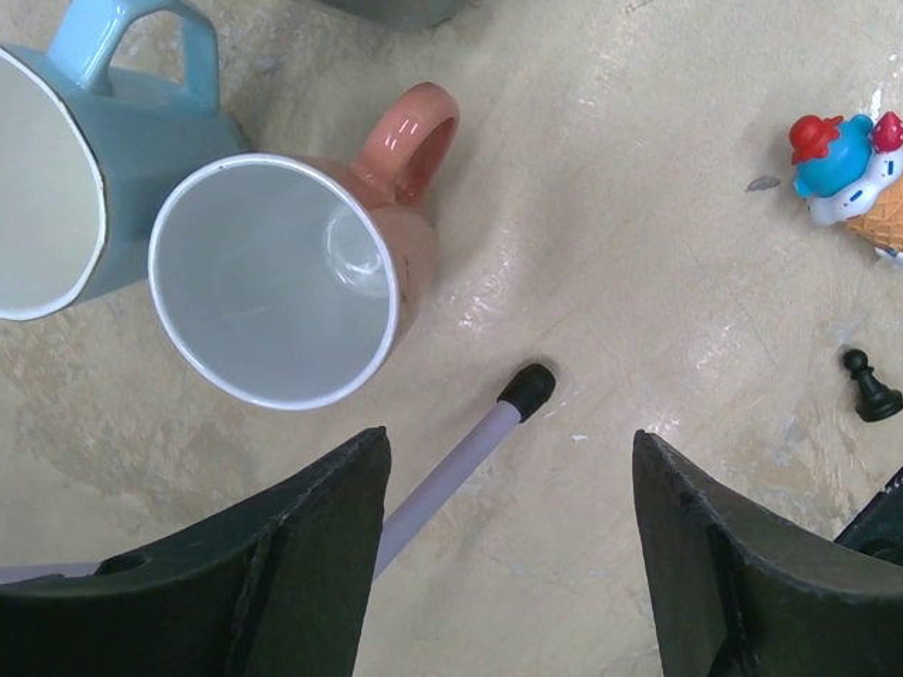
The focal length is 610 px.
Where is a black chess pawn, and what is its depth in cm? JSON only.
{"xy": [879, 401], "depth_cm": 27.1}
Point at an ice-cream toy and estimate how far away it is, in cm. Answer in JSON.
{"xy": [855, 179], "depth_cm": 22.9}
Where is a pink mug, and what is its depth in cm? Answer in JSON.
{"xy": [294, 239], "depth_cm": 25.7}
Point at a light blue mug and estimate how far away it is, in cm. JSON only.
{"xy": [74, 137], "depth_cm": 18.2}
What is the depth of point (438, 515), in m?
0.328
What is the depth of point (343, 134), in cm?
27.1
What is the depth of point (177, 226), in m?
0.188
